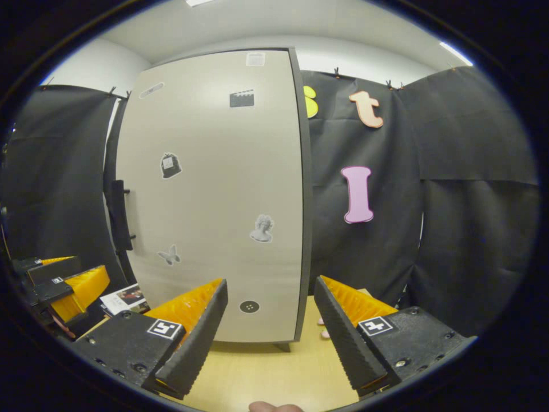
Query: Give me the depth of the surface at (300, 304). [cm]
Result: 34.3 cm
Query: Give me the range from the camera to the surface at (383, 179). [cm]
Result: 91.8 cm
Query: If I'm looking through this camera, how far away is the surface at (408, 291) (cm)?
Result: 91.9 cm
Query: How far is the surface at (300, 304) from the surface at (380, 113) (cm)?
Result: 127.3 cm
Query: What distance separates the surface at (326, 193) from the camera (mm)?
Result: 941 mm
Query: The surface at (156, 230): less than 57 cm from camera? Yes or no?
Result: Yes
